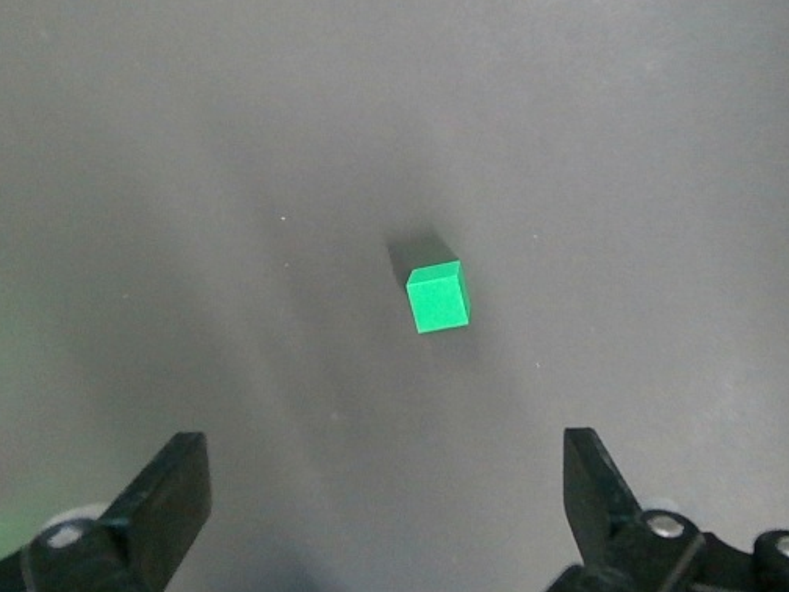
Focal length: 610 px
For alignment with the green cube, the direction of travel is right.
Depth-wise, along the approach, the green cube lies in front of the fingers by 9.5 in.
